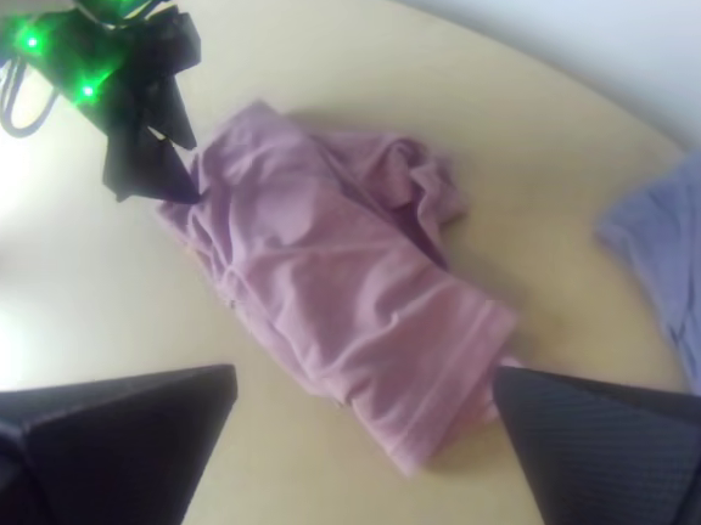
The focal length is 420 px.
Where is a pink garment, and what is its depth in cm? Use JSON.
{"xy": [308, 229], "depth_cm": 28.3}
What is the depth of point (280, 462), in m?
0.26
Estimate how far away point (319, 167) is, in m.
0.31
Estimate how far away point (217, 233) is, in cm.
31.4
